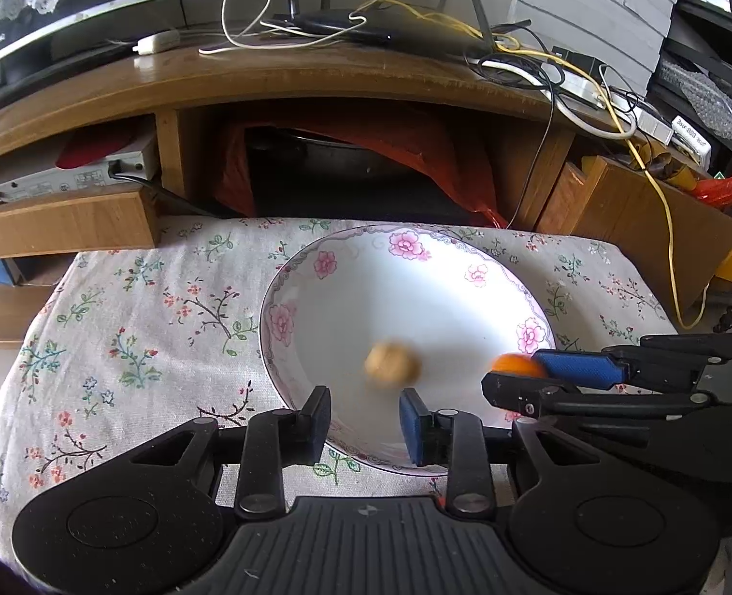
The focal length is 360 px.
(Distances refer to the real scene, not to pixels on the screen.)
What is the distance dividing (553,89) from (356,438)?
34.7cm

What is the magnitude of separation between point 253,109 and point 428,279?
247mm

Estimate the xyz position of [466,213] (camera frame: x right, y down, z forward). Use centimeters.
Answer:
(11.7, -9.9, 40.3)

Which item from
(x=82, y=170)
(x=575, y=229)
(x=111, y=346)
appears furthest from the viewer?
(x=575, y=229)

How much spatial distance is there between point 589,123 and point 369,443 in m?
0.37

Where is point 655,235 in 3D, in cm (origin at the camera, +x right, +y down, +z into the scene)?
(37.2, -8.5, 35.0)

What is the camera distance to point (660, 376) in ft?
0.41

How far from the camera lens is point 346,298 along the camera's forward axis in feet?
0.82

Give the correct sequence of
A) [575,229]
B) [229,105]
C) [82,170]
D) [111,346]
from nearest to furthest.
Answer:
[111,346], [82,170], [229,105], [575,229]

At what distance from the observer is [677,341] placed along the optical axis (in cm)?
12.9

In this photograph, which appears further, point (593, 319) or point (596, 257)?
point (596, 257)

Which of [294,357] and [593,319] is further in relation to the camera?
[593,319]

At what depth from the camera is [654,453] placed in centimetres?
6.6

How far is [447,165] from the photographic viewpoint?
1.269 ft

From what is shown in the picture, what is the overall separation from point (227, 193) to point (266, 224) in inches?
2.45

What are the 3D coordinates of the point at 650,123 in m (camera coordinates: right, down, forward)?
(0.461, -0.290, 0.398)

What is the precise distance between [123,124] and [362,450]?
37.1 centimetres

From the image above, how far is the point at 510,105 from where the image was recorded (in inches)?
10.92

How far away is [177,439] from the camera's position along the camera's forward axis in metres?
0.08

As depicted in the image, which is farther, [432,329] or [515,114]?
[515,114]

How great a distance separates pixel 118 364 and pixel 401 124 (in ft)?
1.14

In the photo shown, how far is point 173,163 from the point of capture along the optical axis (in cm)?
27.1

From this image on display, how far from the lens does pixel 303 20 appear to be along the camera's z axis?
1.128 ft
